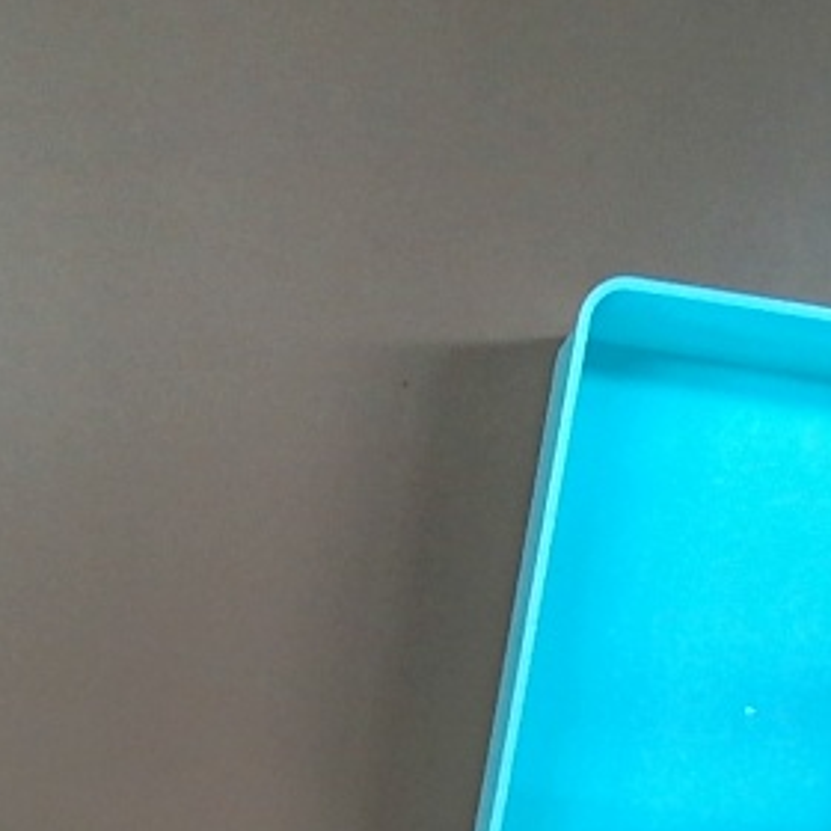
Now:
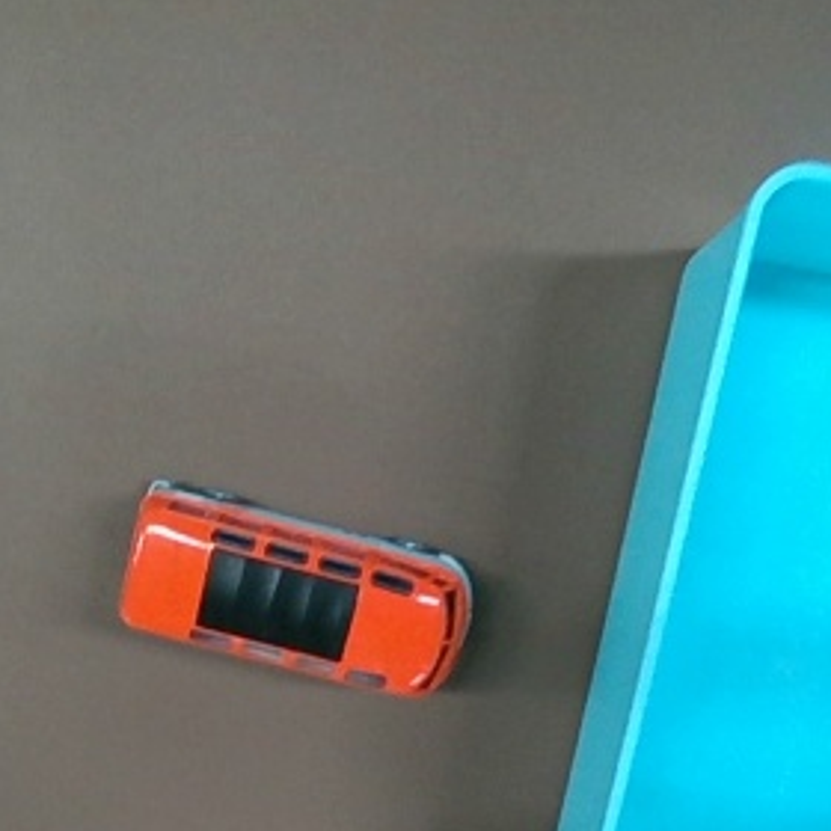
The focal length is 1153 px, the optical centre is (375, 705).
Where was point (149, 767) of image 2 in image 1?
[108, 788]
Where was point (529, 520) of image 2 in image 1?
[436, 566]
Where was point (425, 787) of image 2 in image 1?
[353, 803]
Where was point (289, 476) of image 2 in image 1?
[226, 531]
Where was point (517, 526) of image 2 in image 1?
[426, 572]
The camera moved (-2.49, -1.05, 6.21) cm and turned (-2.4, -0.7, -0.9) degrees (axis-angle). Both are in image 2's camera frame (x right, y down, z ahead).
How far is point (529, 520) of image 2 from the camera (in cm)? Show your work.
Same point in image 1: (436, 566)
Lens distortion: small
With the camera's turn undone = (436, 566) rotated by (2.4, 0.7, 0.9) degrees = (453, 518)
Disparity in x = 453 − 529 = -76 px
Pixels from centre = 453 − 375 = 78 px
Depth = (focal length × move right − pixels from centre × move ahead) / disparity = (1153 × (-2.49) − 78 × 6.21) / (-76) = (-2870.97 − 484.38) / (-76) = -3355.35 / (-76) = 44.1 cm
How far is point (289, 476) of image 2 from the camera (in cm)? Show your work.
Same point in image 1: (226, 531)
Lens distortion: small
With the camera's turn undone = (226, 531) rotated by (2.4, 0.7, 0.9) degrees = (242, 479)
Disparity in x = 242 − 289 = -47 px
Pixels from centre = 242 − 375 = -133 px
Depth = (focal length × move right − pixels from centre × move ahead) / disparity = (1153 × (-2.49) − (-133) × 6.21) / (-47) = (-2870.97 − (-825.93)) / (-47) = -2045.04 / (-47) = 43.5 cm
